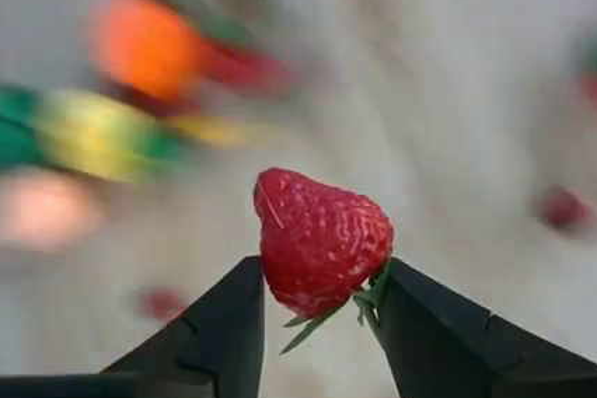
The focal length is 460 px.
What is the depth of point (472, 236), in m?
0.235
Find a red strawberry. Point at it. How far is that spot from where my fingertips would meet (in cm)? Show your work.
Where the fingertips would meet: at (331, 276), depth: about 10.9 cm
Red strawberry: at (318, 240), depth: about 9.6 cm
Ahead = object depth - fingertip depth = 9.6 - 10.9 = -1.3 cm
Right of the fingertips: about -0.4 cm
Down from the fingertips: about -1.0 cm
Distance = sqrt(ahead^2 + right^2 + down^2) = sqrt((-1.3)^2 + (-0.4)^2 + (-1.0)^2) = 1.7 cm
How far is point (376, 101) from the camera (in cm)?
25.0
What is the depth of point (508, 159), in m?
0.229
